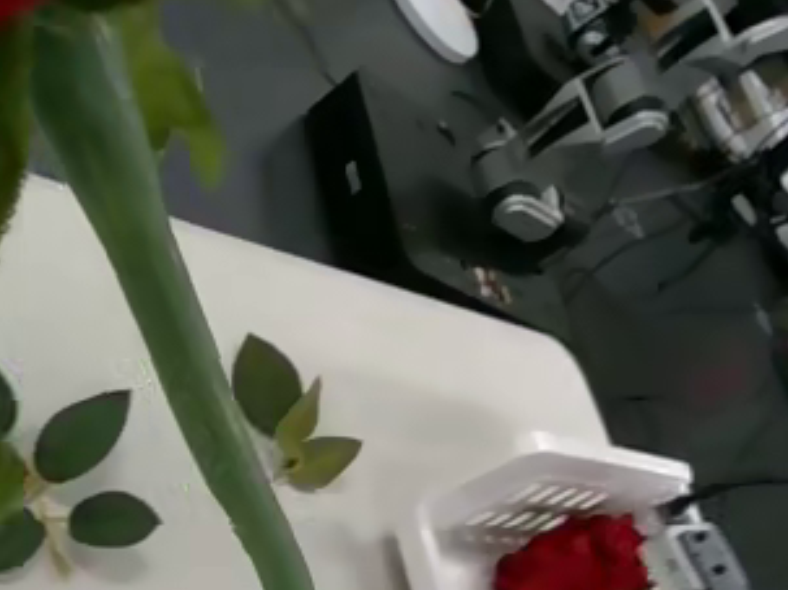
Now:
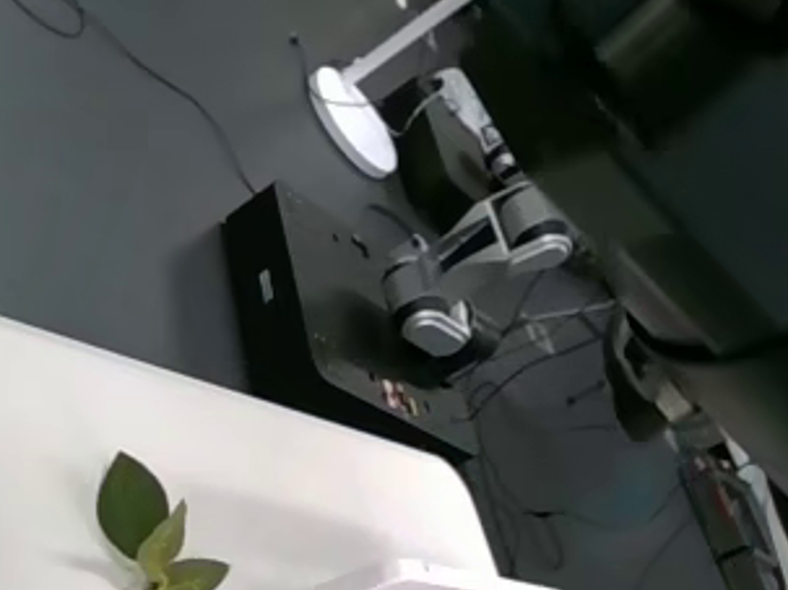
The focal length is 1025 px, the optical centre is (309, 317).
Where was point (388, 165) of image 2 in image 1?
[469, 49]
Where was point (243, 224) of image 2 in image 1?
[325, 116]
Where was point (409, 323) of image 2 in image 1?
[500, 209]
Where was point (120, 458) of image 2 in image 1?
[250, 340]
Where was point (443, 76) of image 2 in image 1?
out of view
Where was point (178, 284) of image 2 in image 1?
[265, 179]
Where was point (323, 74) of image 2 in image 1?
out of view
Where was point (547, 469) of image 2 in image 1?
[639, 354]
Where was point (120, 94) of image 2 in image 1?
out of view
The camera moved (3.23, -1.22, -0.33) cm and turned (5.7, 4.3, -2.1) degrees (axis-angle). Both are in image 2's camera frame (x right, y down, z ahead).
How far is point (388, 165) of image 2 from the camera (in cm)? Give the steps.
In image 1: (469, 49)
Lens distortion: small
Without the rotation = (469, 49) rotated by (-5.7, -4.3, 2.1) degrees = (396, 162)
Disparity in x = 396 - 388 = 8 px, too small to triangulate
Estimated depth ≈ 374.6 cm
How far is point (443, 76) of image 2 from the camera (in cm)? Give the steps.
In image 1: out of view, so can't triangulate
Estimated depth ≈ 433.6 cm
